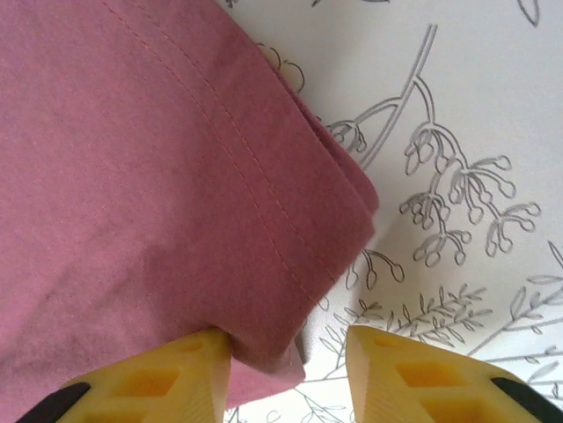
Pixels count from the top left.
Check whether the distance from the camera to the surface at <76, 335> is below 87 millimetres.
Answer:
No.
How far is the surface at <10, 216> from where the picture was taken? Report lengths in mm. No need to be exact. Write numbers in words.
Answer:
One hundred fifteen millimetres.
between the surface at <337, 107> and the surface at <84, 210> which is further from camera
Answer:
The surface at <84, 210>.
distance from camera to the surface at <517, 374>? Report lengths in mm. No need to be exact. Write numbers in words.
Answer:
Ninety-four millimetres.
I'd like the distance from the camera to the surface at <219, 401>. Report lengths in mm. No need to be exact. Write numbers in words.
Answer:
Eighty-one millimetres.
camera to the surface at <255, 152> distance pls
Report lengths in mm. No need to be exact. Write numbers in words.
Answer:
Eighty-nine millimetres.
